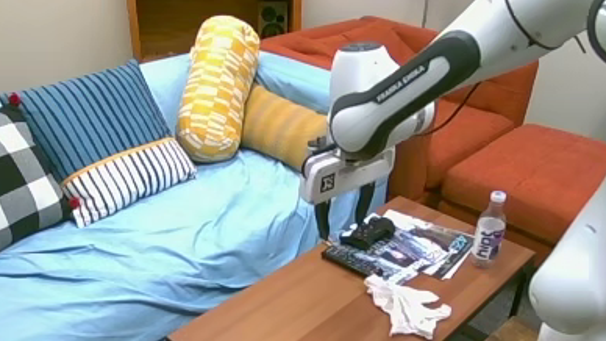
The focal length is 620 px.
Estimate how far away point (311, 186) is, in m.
1.06
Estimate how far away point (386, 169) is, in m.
1.16
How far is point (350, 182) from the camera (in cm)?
111.2
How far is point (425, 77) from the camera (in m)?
0.80
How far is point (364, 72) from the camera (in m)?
0.96
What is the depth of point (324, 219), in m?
1.14
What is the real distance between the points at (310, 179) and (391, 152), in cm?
18.0
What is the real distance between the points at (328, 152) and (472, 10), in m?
0.35
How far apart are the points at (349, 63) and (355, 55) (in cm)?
1.5
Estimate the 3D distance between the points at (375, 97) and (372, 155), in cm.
8.9
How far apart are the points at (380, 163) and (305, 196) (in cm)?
16.5
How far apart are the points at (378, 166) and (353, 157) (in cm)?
22.5
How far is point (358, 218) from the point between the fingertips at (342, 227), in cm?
4.0
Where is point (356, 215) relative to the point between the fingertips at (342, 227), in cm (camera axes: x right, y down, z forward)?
2.9, -2.5, 1.6
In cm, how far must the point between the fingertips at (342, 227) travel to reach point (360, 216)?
4.2
